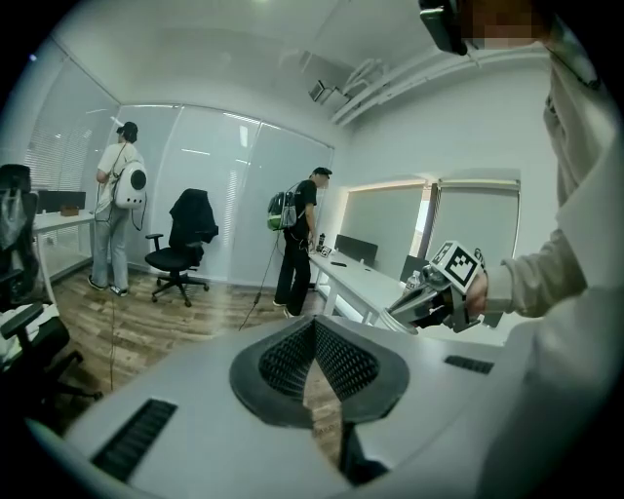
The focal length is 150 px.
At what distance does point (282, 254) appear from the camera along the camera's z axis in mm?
2126

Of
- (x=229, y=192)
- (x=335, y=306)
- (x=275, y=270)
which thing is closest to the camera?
(x=229, y=192)

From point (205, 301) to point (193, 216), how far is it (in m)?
0.956

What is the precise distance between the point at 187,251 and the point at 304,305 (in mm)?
1544

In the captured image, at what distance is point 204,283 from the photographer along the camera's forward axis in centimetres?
153.0

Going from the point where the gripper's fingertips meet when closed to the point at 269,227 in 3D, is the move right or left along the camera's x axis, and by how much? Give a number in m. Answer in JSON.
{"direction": "left", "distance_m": 0.486}

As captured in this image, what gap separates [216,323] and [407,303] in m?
1.520

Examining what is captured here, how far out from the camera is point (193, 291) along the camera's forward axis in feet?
4.680

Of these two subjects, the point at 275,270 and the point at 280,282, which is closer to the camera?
the point at 280,282

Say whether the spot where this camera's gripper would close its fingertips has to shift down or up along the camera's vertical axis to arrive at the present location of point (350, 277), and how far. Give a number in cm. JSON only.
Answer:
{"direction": "down", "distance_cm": 16.0}

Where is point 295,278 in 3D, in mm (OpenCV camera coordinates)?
(-188, 321, 1531)

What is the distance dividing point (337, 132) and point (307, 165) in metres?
0.854

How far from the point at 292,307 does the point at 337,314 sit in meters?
0.672

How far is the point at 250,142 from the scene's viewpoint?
1.608 meters

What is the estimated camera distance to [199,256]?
1.362 m

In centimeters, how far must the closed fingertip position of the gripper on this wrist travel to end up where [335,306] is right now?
197.7

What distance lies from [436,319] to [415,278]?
1.516 ft

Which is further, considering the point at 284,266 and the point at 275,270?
the point at 275,270

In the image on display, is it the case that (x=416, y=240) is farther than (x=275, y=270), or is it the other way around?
(x=275, y=270)

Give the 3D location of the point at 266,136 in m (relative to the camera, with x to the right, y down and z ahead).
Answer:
(-0.638, -1.515, 1.671)

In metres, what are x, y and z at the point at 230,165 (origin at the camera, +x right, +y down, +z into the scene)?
(-1.058, -1.059, 1.584)

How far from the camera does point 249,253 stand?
1.925 metres

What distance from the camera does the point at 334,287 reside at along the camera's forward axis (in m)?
1.107

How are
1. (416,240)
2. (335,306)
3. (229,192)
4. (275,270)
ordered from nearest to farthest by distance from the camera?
(416,240) < (229,192) < (335,306) < (275,270)

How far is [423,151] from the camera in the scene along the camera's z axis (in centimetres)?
106.2

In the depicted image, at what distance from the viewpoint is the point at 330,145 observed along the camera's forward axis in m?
2.038

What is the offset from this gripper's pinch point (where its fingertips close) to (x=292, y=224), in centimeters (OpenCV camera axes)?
(-21.6, -29.0, 135.2)
